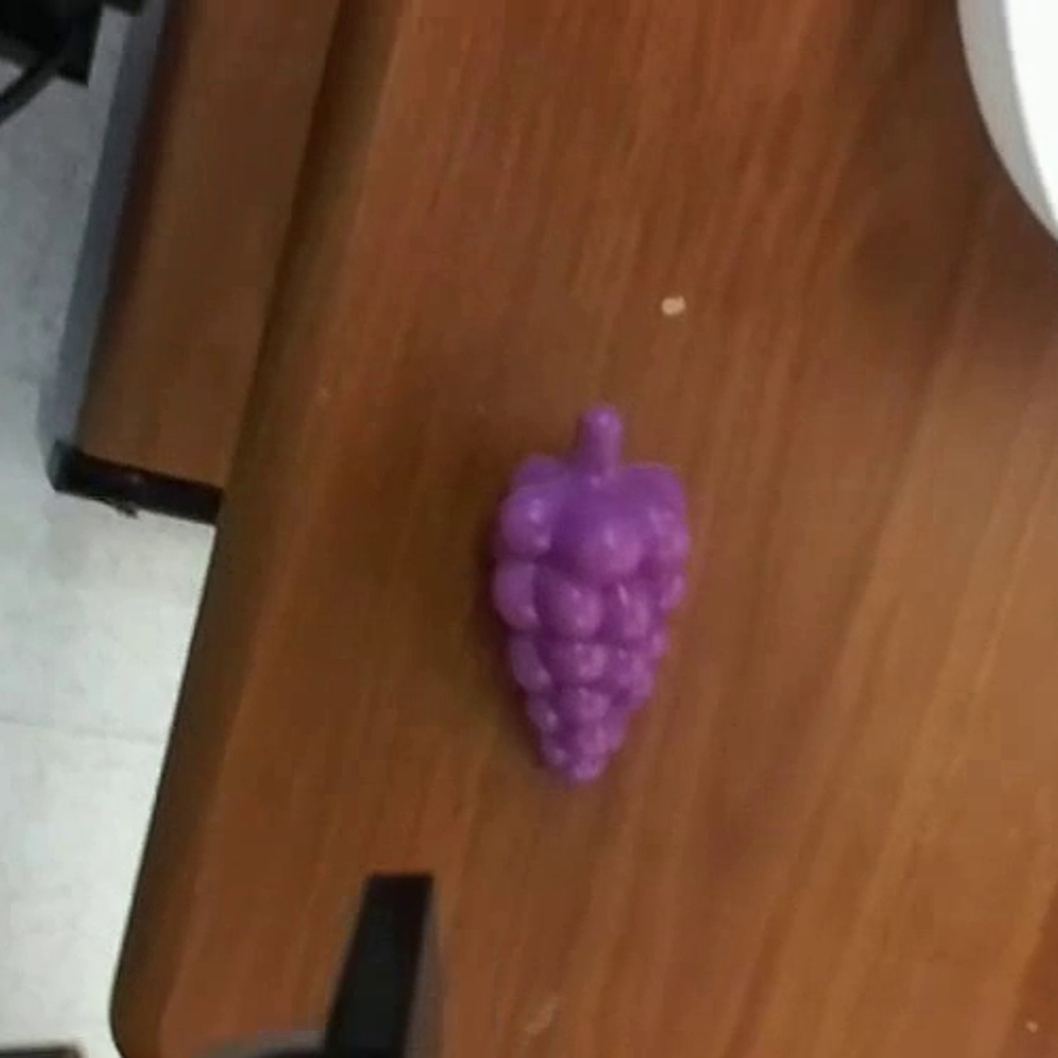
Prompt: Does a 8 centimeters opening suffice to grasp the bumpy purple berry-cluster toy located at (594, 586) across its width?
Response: yes

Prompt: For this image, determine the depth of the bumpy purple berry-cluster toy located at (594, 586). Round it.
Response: around 31 centimeters

